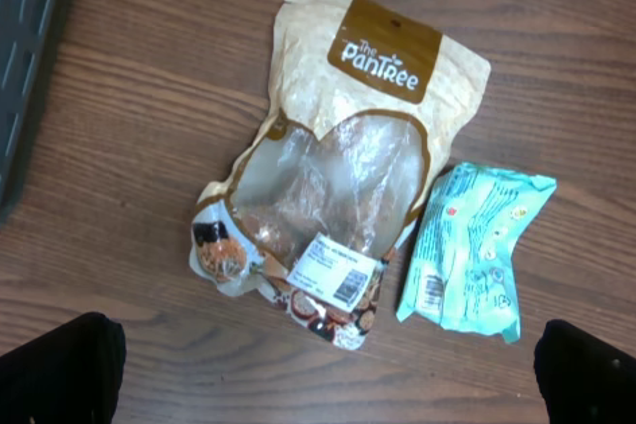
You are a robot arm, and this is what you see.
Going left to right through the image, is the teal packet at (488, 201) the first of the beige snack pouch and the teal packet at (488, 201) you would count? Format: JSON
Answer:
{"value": "no"}
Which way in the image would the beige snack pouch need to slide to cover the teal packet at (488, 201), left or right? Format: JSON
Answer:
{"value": "right"}
